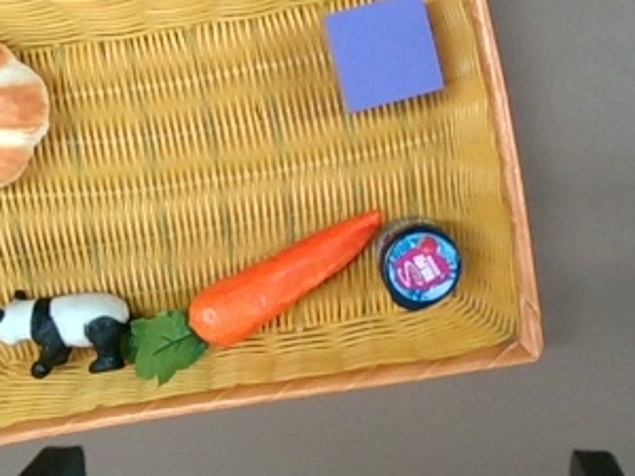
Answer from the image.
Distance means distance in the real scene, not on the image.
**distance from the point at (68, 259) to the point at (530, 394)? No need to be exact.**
Approximately 34cm.

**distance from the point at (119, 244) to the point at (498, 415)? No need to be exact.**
Approximately 29cm.

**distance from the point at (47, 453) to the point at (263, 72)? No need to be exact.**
Approximately 43cm.

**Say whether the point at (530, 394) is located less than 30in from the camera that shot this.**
Yep.

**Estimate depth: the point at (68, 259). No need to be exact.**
57cm.

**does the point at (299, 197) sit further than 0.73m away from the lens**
Nope.

